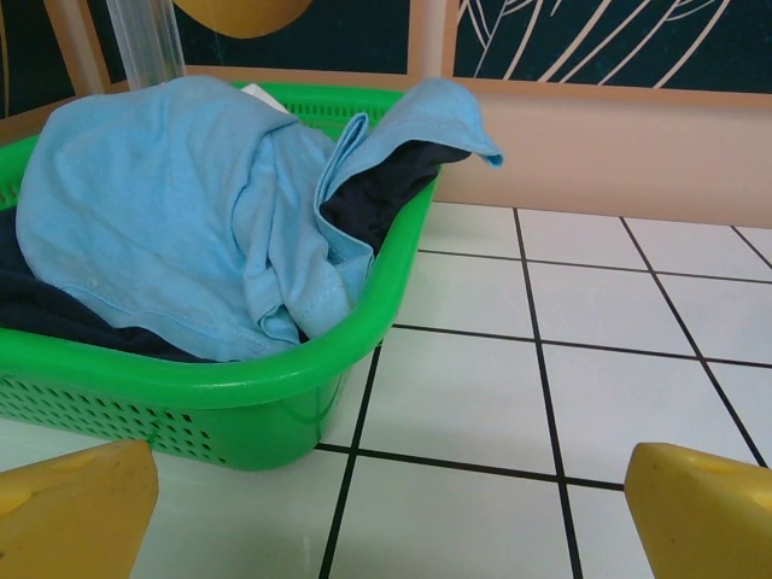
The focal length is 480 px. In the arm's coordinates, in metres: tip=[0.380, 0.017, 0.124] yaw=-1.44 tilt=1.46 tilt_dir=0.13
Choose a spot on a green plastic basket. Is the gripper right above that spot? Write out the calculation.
Green plastic basket: pixel (253, 415)
Where the gripper would land: below the image
Error right in the image ≈ -0.048 m
Error up in the image ≈ 0.062 m
Image right, in the arm's axes = (cos(yaw), sin(yaw)) = (cos(-1.44), sin(-1.44)) = (0.130, -0.991)
Image up, in the arm's axes = (-sin(yaw), cos(yaw)) = (0.991, 0.130)
Move = error right × image right + error up × image up = -0.048 × (0.130, -0.991) + 0.062 × (0.991, 0.130) = (0.055, 0.056) m
Target = tip + move = (0.380, 0.017) + (0.055, 0.056) = (0.435, 0.073) m
Distance to move = √(0.055² + 0.056²) = 0.078 m
Lined up (within 0.02 m)? 0.078 ≥ 0.02, so no
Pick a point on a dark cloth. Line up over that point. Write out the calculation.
Dark cloth: pixel (366, 204)
Where the gripper would land: below the image
Error right in the image ≈ -0.011 m
Error up in the image ≈ 0.156 m
Image right, in the arm's axes = (cos(yaw), sin(yaw)) = (cos(-1.44), sin(-1.44)) = (0.130, -0.991)
Image up, in the arm's axes = (-sin(yaw), cos(yaw)) = (0.991, 0.130)
Move = error right × image right + error up × image up = -0.011 × (0.130, -0.991) + 0.156 × (0.991, 0.130) = (0.153, 0.031) m
Target = tip + move = (0.380, 0.017) + (0.153, 0.031) = (0.533, 0.048) m
Distance to move = √(0.153² + 0.031²) = 0.156 m
Lined up to begin with (within 0.02 m)? 0.156 ≥ 0.02, so no
